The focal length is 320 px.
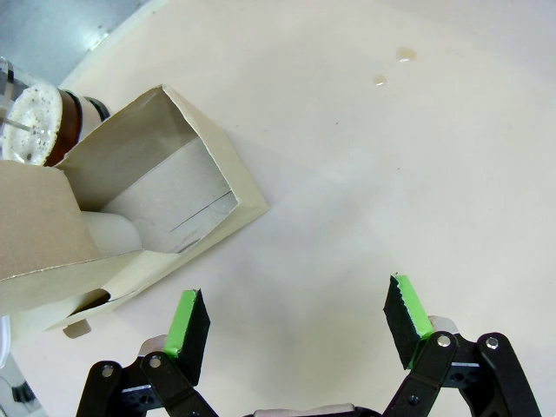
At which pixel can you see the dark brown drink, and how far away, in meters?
(63, 130), 0.173 meters

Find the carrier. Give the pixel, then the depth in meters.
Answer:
(166,174), 0.257 meters

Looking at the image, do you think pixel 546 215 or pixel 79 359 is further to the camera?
pixel 79 359

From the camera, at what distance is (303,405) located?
9.00 inches

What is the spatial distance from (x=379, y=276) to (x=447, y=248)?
0.06 metres

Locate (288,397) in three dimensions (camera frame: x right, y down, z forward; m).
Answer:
(0.009, 0.153, 0.231)

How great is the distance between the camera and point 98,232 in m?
0.20

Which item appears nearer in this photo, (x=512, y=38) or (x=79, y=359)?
(x=512, y=38)

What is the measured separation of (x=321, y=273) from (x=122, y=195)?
0.611 ft

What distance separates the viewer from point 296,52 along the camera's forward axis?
24.6 cm

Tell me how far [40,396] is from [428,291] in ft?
1.52

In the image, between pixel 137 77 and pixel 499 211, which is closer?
pixel 499 211

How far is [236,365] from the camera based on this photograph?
23.9 cm

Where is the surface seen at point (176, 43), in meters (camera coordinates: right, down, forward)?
(-0.098, -0.163, 0.264)

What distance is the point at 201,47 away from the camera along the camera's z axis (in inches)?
10.20

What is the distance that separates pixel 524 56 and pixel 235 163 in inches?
11.68

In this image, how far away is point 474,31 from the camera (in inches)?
8.74

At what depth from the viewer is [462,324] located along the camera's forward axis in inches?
8.40

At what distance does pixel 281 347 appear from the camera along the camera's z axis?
234mm
